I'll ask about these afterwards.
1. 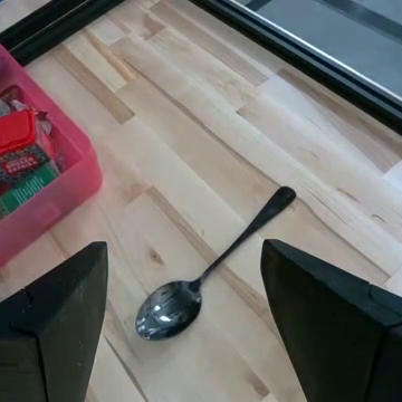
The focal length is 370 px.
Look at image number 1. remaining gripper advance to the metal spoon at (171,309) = 175mm.
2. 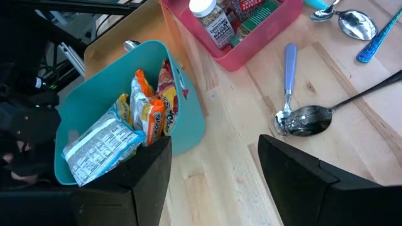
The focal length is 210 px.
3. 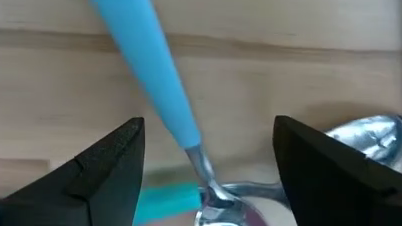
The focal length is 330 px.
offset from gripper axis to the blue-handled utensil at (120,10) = 26mm to the left, 42mm up.
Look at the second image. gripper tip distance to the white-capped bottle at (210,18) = 289mm.
